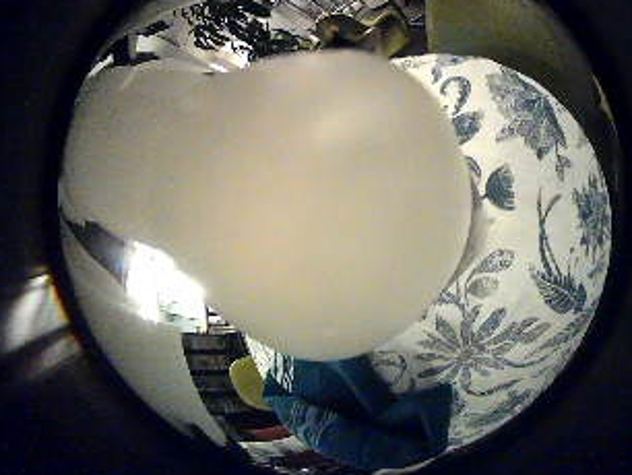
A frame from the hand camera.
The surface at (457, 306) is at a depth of 10 centimetres.
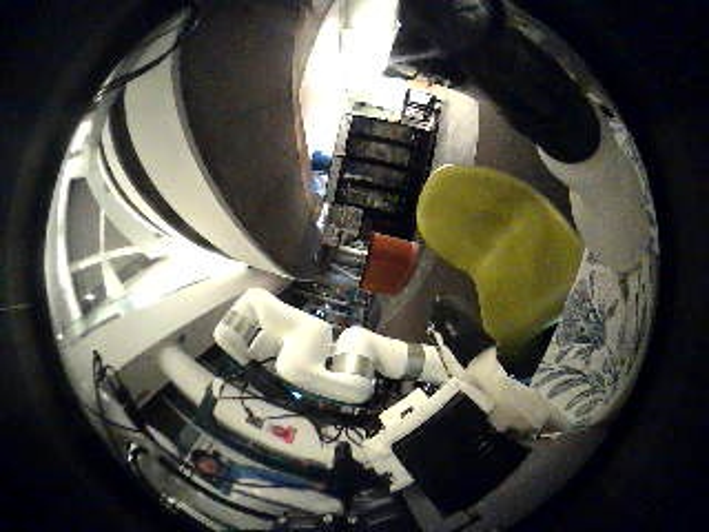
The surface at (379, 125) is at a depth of 279 centimetres.
